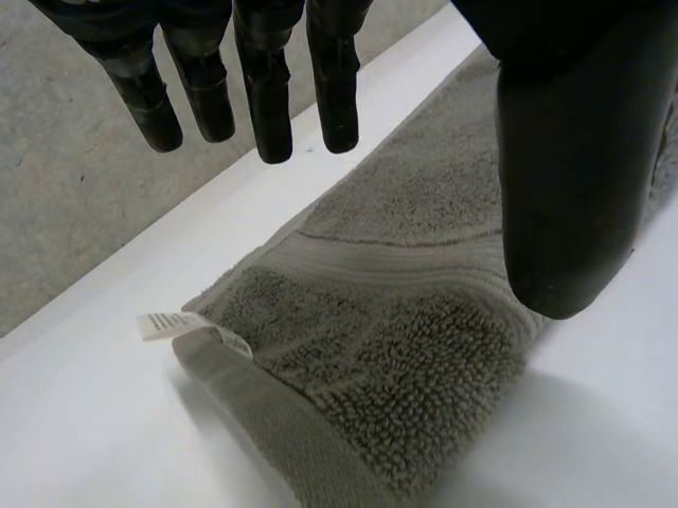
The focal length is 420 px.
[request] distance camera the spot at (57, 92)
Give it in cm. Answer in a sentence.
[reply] From the viewpoint of this photo, the spot at (57, 92) is 51.0 cm away.
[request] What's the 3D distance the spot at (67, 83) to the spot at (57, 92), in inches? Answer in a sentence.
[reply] Measured point to point, the spot at (67, 83) and the spot at (57, 92) are 0.7 in apart.
